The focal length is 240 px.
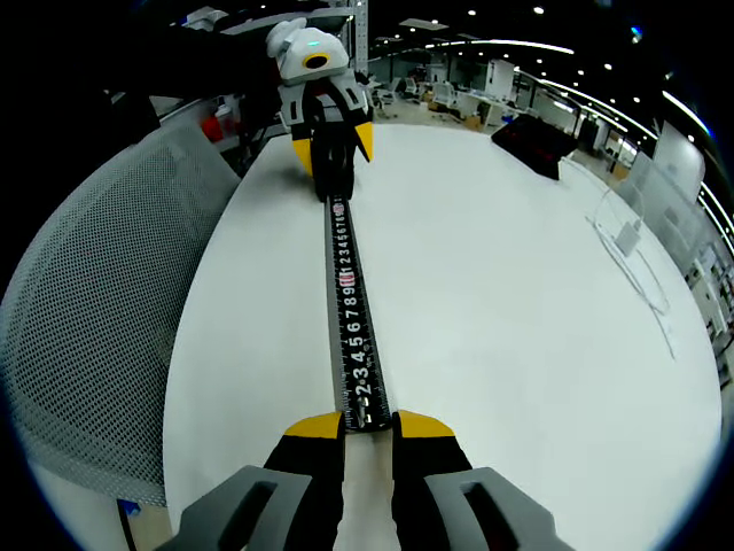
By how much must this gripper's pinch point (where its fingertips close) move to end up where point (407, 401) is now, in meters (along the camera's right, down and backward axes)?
(0.018, 0.001, -0.003)

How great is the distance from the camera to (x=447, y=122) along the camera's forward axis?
2.817 metres

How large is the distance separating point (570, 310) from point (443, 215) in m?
0.162

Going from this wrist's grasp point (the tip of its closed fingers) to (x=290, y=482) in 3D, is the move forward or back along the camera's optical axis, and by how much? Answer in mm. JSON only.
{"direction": "back", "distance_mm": 79}

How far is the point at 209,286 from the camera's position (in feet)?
0.573

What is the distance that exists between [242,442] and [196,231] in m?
0.250

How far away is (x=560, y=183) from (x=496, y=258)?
39.1cm

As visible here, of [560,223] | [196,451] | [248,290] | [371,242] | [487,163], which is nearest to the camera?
[196,451]

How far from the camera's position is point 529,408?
121mm

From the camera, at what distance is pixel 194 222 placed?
23.5 centimetres

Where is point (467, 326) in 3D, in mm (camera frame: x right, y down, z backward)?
(68, 24, -159)

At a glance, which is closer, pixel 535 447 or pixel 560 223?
pixel 535 447

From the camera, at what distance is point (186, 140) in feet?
0.733

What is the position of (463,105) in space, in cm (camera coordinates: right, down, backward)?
(146.5, -290.9, -274.4)

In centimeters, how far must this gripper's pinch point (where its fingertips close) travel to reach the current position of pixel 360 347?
3.5

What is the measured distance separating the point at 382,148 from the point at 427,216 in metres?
0.205

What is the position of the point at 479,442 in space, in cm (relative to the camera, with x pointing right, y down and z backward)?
(6.4, 8.7, -11.1)

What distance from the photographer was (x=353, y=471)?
0.103 m

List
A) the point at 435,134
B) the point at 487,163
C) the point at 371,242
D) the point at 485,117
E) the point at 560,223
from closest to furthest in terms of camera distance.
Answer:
the point at 371,242 → the point at 560,223 → the point at 487,163 → the point at 435,134 → the point at 485,117

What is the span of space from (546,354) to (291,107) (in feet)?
1.176

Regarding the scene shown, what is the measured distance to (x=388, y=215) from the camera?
23.2cm

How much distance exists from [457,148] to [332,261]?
14.79 inches

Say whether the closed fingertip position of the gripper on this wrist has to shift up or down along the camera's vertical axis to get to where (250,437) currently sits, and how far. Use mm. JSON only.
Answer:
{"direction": "down", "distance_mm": 22}

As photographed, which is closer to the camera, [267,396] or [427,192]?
[267,396]

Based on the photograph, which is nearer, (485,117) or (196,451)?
(196,451)

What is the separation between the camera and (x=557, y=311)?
0.167m

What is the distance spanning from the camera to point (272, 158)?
35.6cm
